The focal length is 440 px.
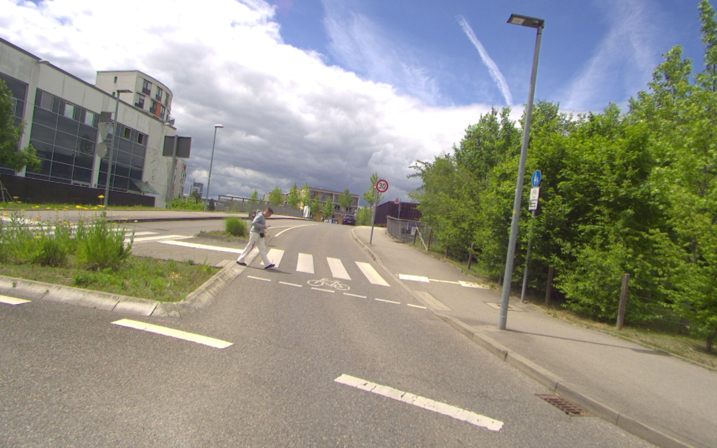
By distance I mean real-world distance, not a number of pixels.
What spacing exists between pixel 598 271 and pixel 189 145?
2394cm

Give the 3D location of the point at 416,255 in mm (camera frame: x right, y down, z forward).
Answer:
(2441, 1295, 18409)

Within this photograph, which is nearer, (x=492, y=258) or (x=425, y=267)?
(x=492, y=258)

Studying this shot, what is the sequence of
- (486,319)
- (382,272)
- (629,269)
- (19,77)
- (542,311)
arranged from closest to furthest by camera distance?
1. (486,319)
2. (629,269)
3. (542,311)
4. (382,272)
5. (19,77)

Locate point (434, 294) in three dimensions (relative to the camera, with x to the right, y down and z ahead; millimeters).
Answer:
(1868, 1685, 10892)

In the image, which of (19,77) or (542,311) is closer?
(542,311)

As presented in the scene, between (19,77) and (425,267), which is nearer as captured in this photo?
(425,267)

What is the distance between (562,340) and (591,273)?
11.2ft

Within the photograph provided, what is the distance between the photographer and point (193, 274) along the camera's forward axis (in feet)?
27.6

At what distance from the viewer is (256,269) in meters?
10.6

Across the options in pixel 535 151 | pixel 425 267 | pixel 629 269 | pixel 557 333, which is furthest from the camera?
pixel 425 267

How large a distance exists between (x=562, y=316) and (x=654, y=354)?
2923 millimetres

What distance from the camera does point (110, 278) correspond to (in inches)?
263

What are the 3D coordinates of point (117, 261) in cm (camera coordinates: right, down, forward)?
(-429, 64, 775)

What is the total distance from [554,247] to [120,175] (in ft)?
141

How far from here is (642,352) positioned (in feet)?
22.6

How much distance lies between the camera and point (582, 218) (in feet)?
34.8

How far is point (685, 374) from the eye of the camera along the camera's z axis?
19.0 ft

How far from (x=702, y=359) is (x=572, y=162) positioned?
5.23m

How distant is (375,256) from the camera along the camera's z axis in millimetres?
16534

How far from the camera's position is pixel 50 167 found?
3394 cm

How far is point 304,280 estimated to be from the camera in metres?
10.3

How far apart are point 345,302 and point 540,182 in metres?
6.09
